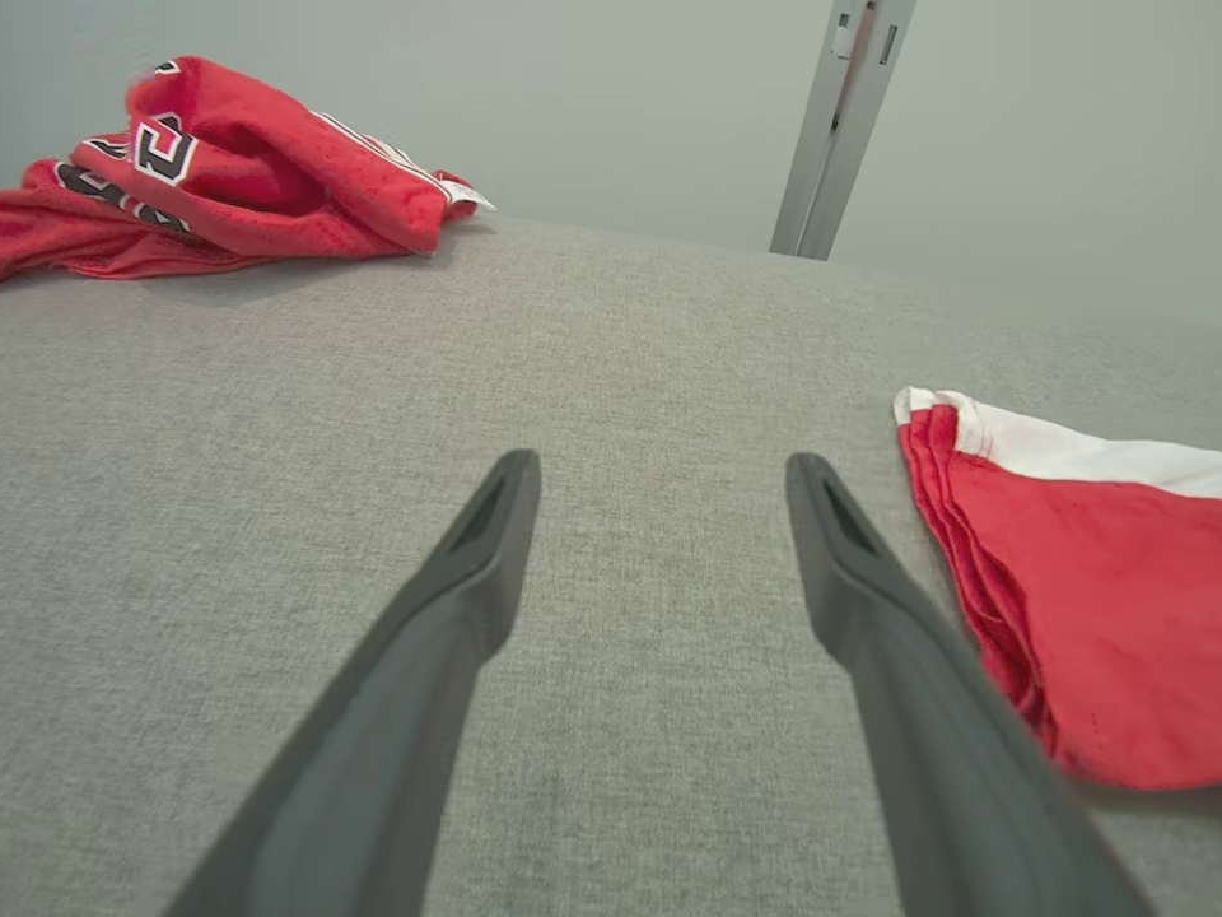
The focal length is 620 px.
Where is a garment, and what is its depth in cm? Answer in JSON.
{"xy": [239, 182], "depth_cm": 28.3}
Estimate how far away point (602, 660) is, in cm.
18.2
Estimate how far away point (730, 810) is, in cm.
15.9
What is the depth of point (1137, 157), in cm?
66.4
